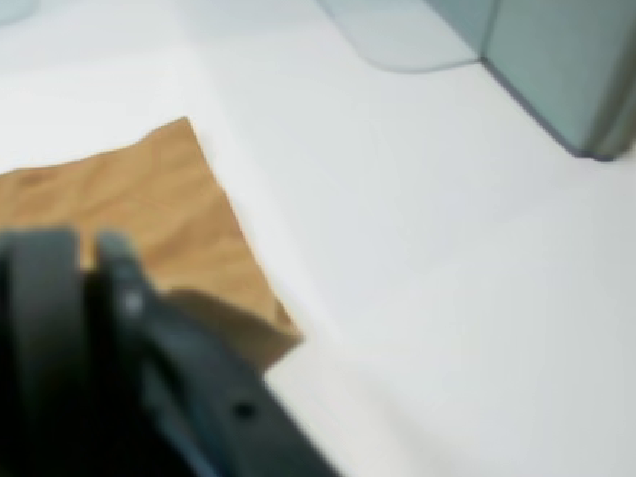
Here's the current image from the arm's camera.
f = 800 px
From where the picture was taken, the point at (451,464) is about 308 millimeters away.
The distance from the camera to the point at (64,103) is 474 millimeters.
The depth of the point at (244,200) is 416 millimeters.
